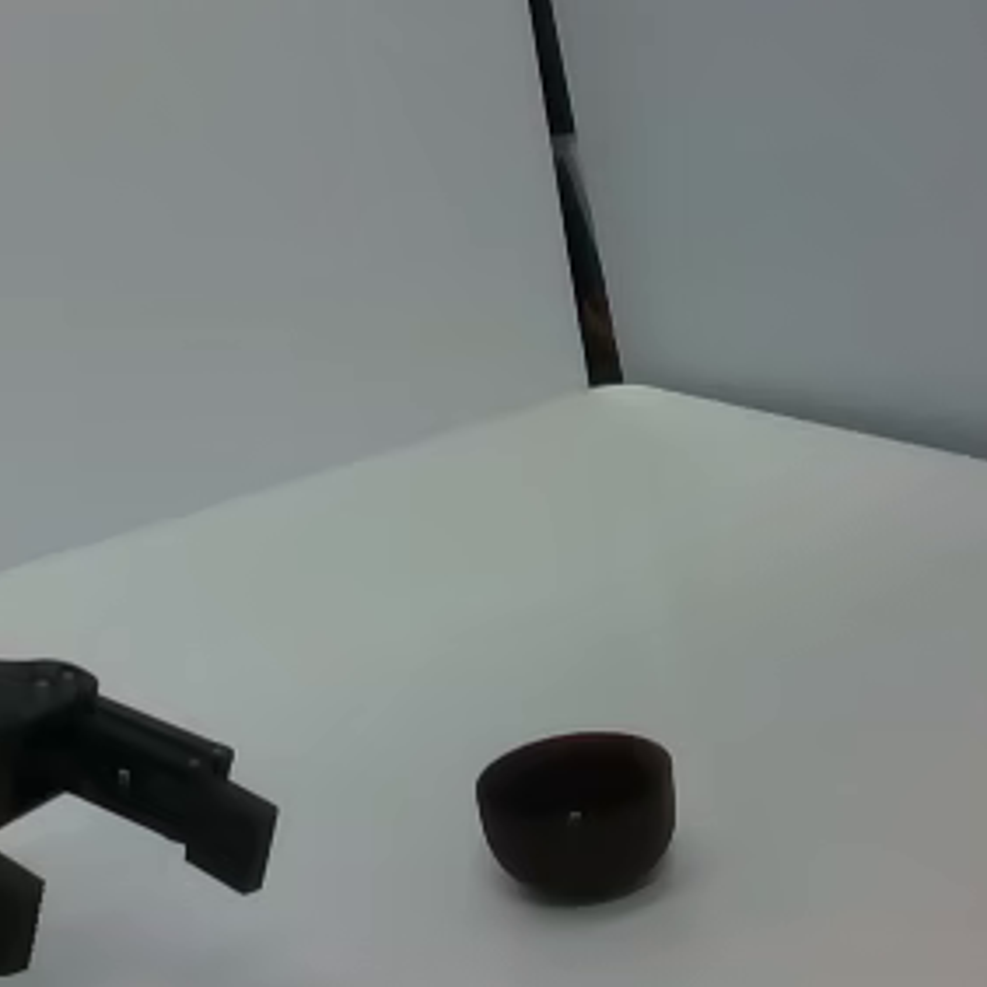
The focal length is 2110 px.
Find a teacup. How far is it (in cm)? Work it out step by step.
Pixel: (579, 810)
Opposite edges: (481, 819), (673, 819)
Apparent span = 673 − 481 = 192 px
True span ≈ 4.8 cm
Distance = focal length × true span ÷ apparent span = 2110 × 4.8 ÷ 192 = 52.8 cm
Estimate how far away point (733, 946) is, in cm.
50.5
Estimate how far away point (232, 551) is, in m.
0.898
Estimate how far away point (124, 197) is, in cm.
92.7
